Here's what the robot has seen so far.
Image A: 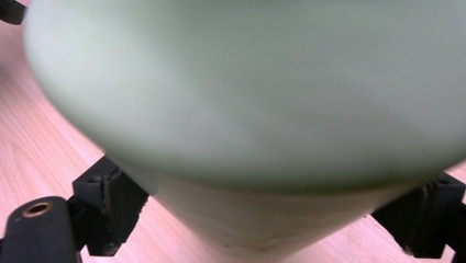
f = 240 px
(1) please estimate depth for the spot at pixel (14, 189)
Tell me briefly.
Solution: I'd say 21.2 cm.
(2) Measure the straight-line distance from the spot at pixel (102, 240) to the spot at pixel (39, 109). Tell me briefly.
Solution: Estimated: 27.1 cm.
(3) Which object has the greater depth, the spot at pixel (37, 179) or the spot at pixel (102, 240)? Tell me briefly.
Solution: Looks like the spot at pixel (37, 179).
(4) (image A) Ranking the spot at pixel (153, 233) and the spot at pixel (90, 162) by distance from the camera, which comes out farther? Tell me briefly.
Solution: The spot at pixel (90, 162), by depth.
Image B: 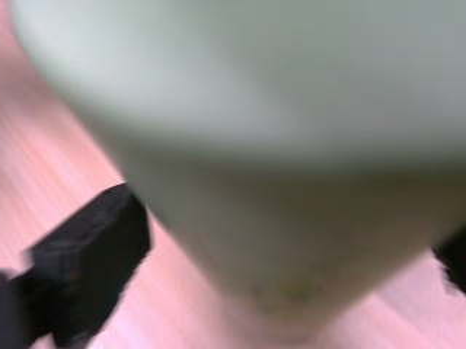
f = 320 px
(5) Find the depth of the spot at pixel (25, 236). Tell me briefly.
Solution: 22.8 cm, roughly.
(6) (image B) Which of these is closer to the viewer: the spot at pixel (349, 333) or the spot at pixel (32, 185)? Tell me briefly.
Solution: Pretty sure it's the spot at pixel (349, 333).
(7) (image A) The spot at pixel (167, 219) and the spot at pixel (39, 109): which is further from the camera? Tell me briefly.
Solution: The spot at pixel (39, 109) lies farther out.
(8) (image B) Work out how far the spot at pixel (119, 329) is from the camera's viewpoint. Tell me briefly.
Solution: Estimated at 18.7 cm.
